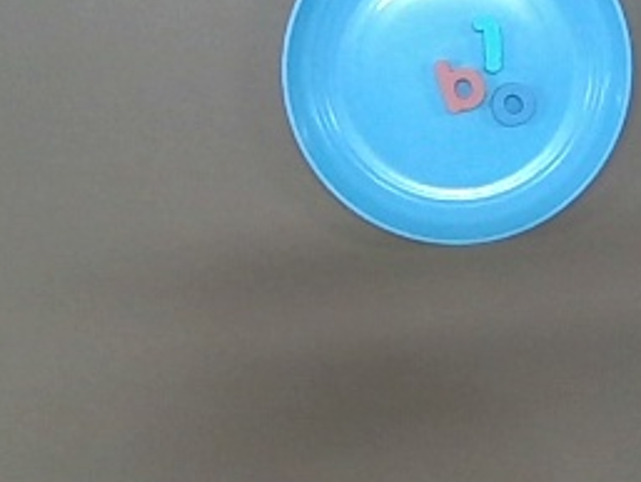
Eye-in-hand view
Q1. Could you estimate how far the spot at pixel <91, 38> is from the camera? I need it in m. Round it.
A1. Approximately 0.58 meters

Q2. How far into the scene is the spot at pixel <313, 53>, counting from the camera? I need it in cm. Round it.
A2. Approximately 55 centimeters

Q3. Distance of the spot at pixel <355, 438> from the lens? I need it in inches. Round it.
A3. Approximately 24 inches

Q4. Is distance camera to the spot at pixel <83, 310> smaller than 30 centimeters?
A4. No

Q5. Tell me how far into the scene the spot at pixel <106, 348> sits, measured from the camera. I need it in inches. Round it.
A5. Approximately 25 inches

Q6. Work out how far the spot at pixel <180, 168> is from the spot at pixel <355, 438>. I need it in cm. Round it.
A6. Approximately 20 centimeters

